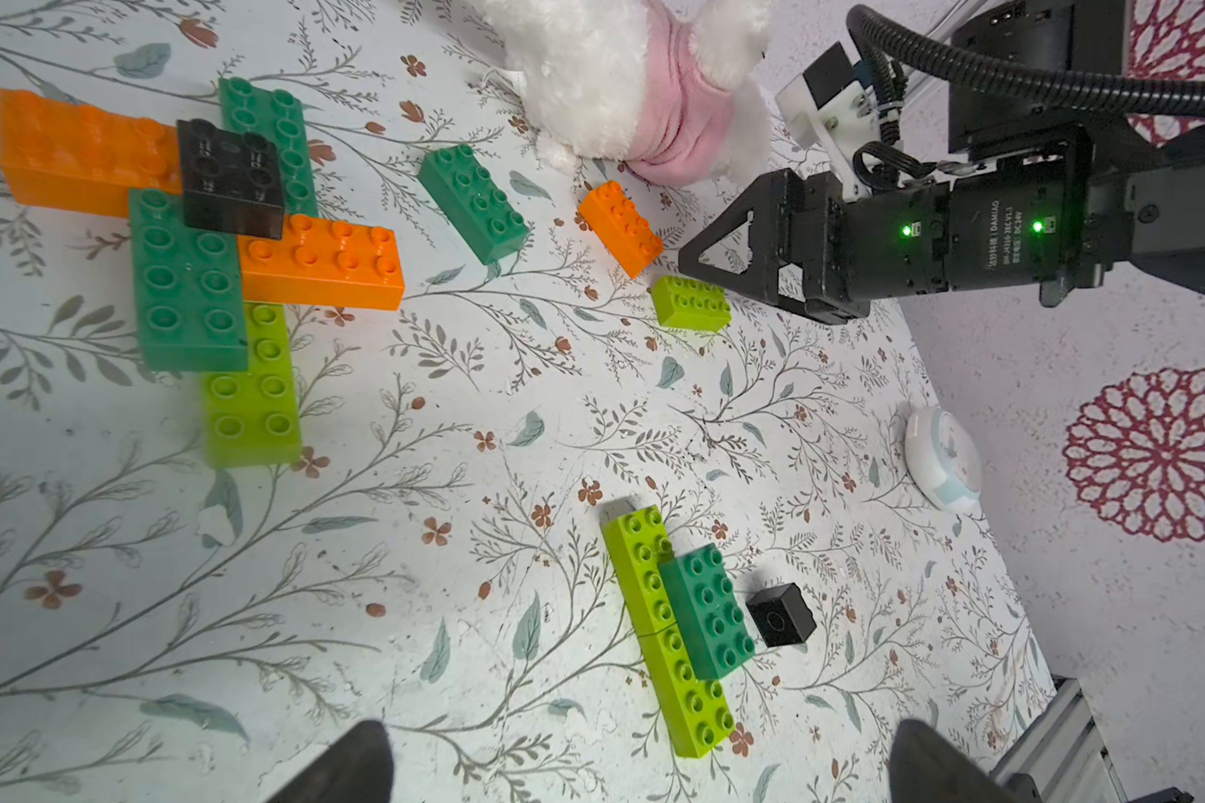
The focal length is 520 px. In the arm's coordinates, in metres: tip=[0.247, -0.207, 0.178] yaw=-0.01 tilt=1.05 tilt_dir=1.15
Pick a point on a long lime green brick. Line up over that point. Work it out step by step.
Long lime green brick: at (692, 699)
Where the gripper would land: (413, 733)
Gap right in the picture: about 0.138 m
Gap up in the picture: about 0.014 m
Picture right, in the arm's axes = (cos(yaw), sin(yaw)) = (cos(-0.01), sin(-0.01)) = (1.000, -0.010)
Picture up, in the arm's axes = (-sin(yaw), cos(yaw)) = (0.010, 1.000)
Move = gap right * picture right + gap up * picture up = 0.138 * (1.000, -0.010) + 0.014 * (0.010, 1.000) = (0.138, 0.013) m
New position = tip + move = (0.247, -0.207) + (0.138, 0.013) = (0.385, -0.194) m
Length of the move = sqrt(0.138^2 + 0.013^2) = 0.139 m
Lined up before the move (within 0.02 m)? 0.139 >= 0.02, so no
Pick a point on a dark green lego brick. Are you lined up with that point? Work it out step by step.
Dark green lego brick: at (188, 281)
Where the gripper would land: (413, 733)
Gap right in the picture: about -0.118 m
Gap up in the picture: about 0.149 m
Picture right, in the arm's axes = (cos(yaw), sin(yaw)) = (cos(-0.01), sin(-0.01)) = (1.000, -0.010)
Picture up, in the arm's axes = (-sin(yaw), cos(yaw)) = (0.010, 1.000)
Move = gap right * picture right + gap up * picture up = -0.118 * (1.000, -0.010) + 0.149 * (0.010, 1.000) = (-0.117, 0.150) m
New position = tip + move = (0.247, -0.207) + (-0.117, 0.150) = (0.130, -0.057) m
Length of the move = sqrt((-0.117)^2 + 0.150^2) = 0.190 m
Lined up (within 0.02 m)? 0.190 >= 0.02, so no
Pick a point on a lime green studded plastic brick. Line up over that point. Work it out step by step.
Lime green studded plastic brick: at (692, 306)
Where the gripper would land: (413, 733)
Gap right in the picture: about 0.153 m
Gap up in the picture: about 0.280 m
Picture right, in the arm's axes = (cos(yaw), sin(yaw)) = (cos(-0.01), sin(-0.01)) = (1.000, -0.010)
Picture up, in the arm's axes = (-sin(yaw), cos(yaw)) = (0.010, 1.000)
Move = gap right * picture right + gap up * picture up = 0.153 * (1.000, -0.010) + 0.280 * (0.010, 1.000) = (0.156, 0.278) m
New position = tip + move = (0.247, -0.207) + (0.156, 0.278) = (0.403, 0.071) m
Length of the move = sqrt(0.156^2 + 0.278^2) = 0.319 m
Lined up before the move (within 0.02 m)? 0.319 >= 0.02, so no
